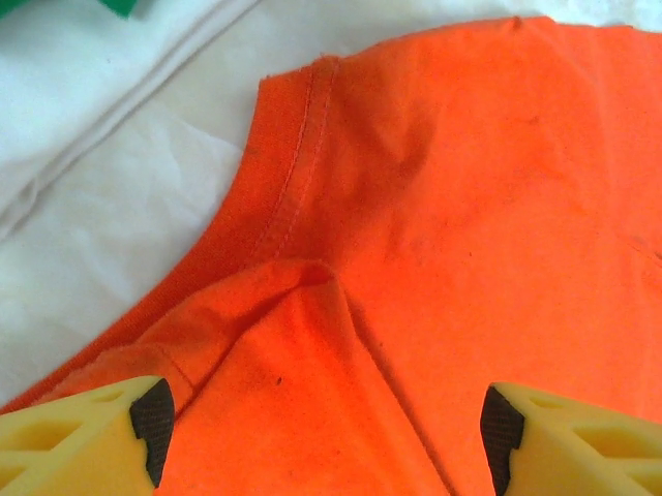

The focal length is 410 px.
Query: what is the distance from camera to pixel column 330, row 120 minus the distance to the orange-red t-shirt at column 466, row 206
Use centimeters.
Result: -3 cm
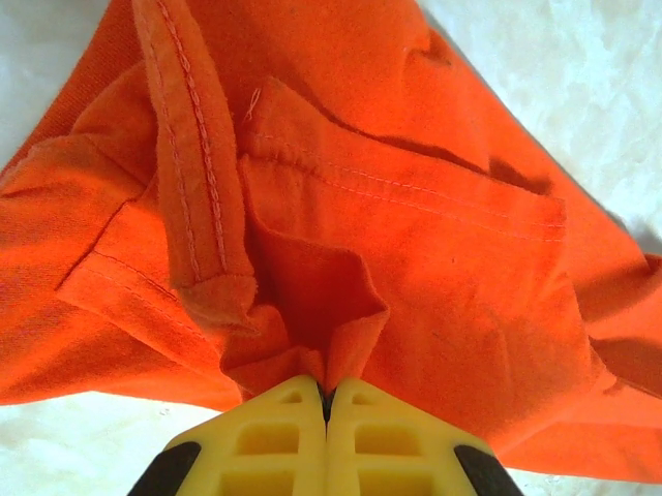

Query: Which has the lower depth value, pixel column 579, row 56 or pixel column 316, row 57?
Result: Pixel column 316, row 57
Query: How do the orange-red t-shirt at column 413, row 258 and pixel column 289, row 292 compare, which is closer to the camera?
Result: Pixel column 289, row 292
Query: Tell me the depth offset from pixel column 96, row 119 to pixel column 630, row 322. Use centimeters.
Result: 12 cm
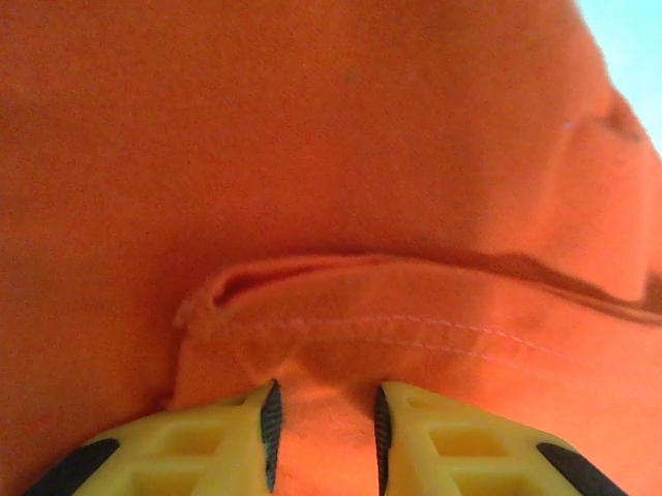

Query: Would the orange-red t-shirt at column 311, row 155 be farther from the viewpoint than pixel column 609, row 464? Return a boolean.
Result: False
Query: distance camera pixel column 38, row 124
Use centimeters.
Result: 7 cm
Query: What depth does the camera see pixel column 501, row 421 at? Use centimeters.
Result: 7 cm
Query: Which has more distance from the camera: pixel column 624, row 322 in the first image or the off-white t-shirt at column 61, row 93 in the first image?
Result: Pixel column 624, row 322 in the first image
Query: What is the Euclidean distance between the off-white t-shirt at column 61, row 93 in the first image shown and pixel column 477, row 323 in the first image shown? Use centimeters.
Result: 19 cm
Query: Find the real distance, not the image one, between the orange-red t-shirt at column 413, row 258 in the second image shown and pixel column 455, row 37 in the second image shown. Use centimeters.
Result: 8 cm
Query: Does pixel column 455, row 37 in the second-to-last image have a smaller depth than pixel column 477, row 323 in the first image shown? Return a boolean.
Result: True
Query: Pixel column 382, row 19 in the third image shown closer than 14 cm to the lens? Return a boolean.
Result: True
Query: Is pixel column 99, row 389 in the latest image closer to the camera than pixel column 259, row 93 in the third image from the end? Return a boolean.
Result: True
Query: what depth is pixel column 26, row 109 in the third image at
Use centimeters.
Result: 7 cm
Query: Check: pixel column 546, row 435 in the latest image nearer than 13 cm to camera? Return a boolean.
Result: True
